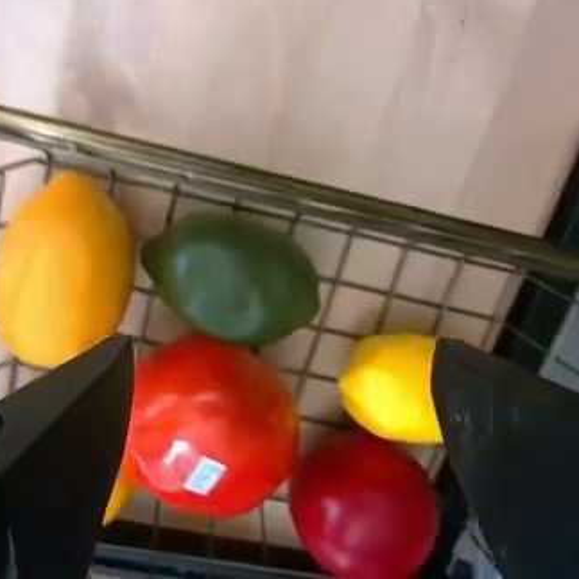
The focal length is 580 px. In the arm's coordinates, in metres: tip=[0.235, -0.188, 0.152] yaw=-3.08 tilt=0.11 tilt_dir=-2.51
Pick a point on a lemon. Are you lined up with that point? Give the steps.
Lemon: pixel (388, 397)
Spot straight below the gripper: (208, 218)
Offset right in the picture ≈ 0.075 m
Offset up in the picture ≈ -0.077 m
Picture right, in the arm's axes = (cos(yaw), sin(yaw)) = (cos(-3.08), sin(-3.08)) = (-0.998, -0.062)
Picture up, in the arm's axes = (-sin(yaw), cos(yaw)) = (0.062, -0.998)
Move = offset right * picture right + offset up * picture up = 0.075 * (-0.998, -0.062) + (-0.077) * (0.062, -0.998) = (-0.080, 0.072) m
New position = tip + move = (0.235, -0.188) + (-0.080, 0.072) = (0.155, -0.116) m
Length of the move = sqrt((-0.080)^2 + 0.072^2) = 0.108 m
Lined up (within 0.02 m)? 0.108 >= 0.02, so no
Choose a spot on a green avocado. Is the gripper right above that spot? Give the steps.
Green avocado: pixel (232, 273)
Spot straight below the gripper: (208, 218)
Offset right in the picture ≈ 0.008 m
Offset up in the picture ≈ -0.019 m
Picture right, in the arm's axes = (cos(yaw), sin(yaw)) = (cos(-3.08), sin(-3.08)) = (-0.998, -0.062)
Picture up, in the arm's axes = (-sin(yaw), cos(yaw)) = (0.062, -0.998)
Move = offset right * picture right + offset up * picture up = 0.008 * (-0.998, -0.062) + (-0.019) * (0.062, -0.998) = (-0.009, 0.018) m
New position = tip + move = (0.235, -0.188) + (-0.009, 0.018) = (0.226, -0.170) m
Length of the move = sqrt((-0.009)^2 + 0.018^2) = 0.02012 m
Lined up (within 0.02 m)? 0.02012 >= 0.02, so no
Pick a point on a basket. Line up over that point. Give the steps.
Basket: pixel (427, 273)
Spot straight below the gripper: (208, 218)
Offset right in the picture ≈ 0.111 m
Offset up in the picture ≈ -0.037 m
Picture right, in the arm's axes = (cos(yaw), sin(yaw)) = (cos(-3.08), sin(-3.08)) = (-0.998, -0.062)
Picture up, in the arm's axes = (-sin(yaw), cos(yaw)) = (0.062, -0.998)
Move = offset right * picture right + offset up * picture up = 0.111 * (-0.998, -0.062) + (-0.037) * (0.062, -0.998) = (-0.113, 0.030) m
New position = tip + move = (0.235, -0.188) + (-0.113, 0.030) = (0.122, -0.158) m
Length of the move = sqrt((-0.113)^2 + 0.030^2) = 0.117 m
Lined up to begin with (within 0.02 m)? 0.117 >= 0.02, so no
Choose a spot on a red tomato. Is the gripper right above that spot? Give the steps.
Red tomato: pixel (212, 436)
Spot straight below the gripper: (208, 218)
Offset right in the picture ≈ -0.001 m
Offset up in the picture ≈ -0.081 m
Picture right, in the arm's axes = (cos(yaw), sin(yaw)) = (cos(-3.08), sin(-3.08)) = (-0.998, -0.062)
Picture up, in the arm's axes = (-sin(yaw), cos(yaw)) = (0.062, -0.998)
Move = offset right * picture right + offset up * picture up = -0.001 * (-0.998, -0.062) + (-0.081) * (0.062, -0.998) = (-0.004, 0.081) m
New position = tip + move = (0.235, -0.188) + (-0.004, 0.081) = (0.231, -0.107) m
Length of the move = sqrt((-0.004)^2 + 0.081^2) = 0.081 m
Lined up (within 0.02 m)? 0.081 >= 0.02, so no
